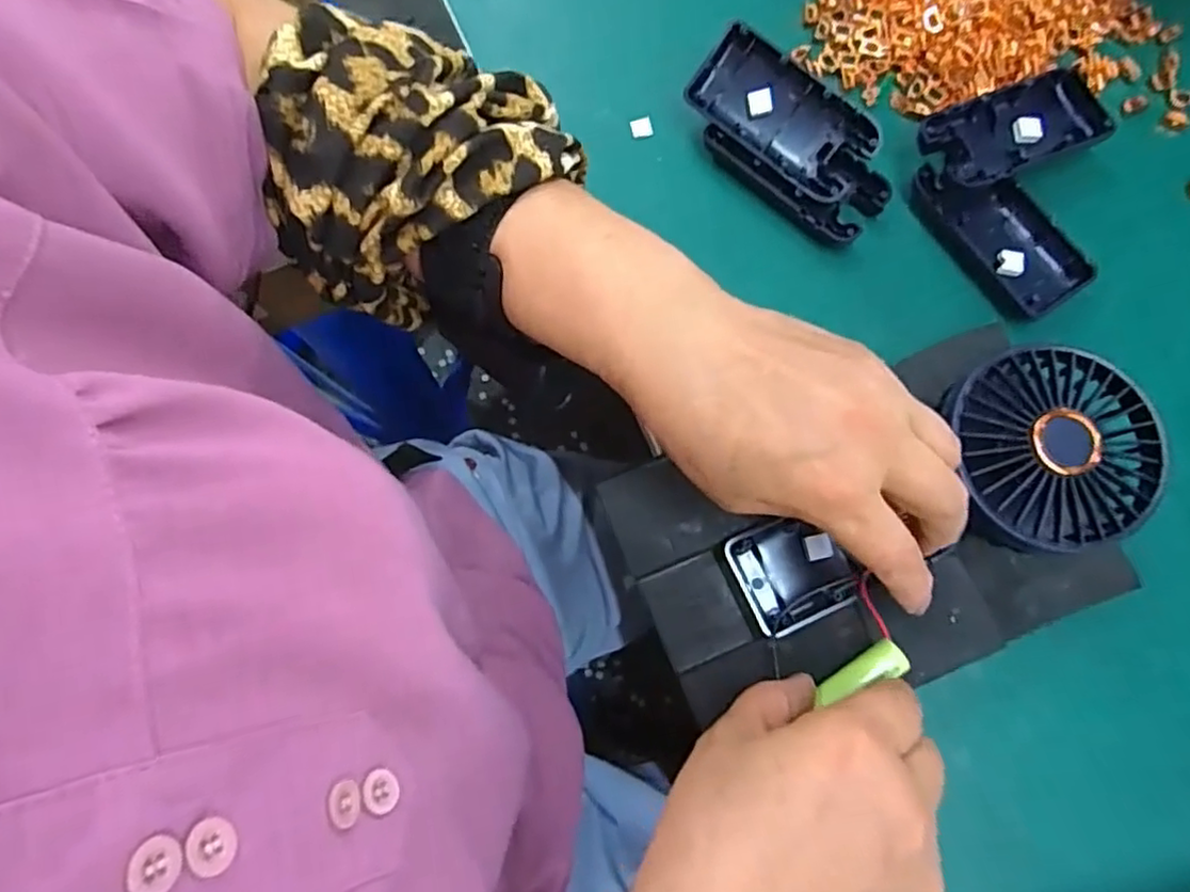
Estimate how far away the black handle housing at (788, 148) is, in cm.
35.0
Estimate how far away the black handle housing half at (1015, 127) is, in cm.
35.2
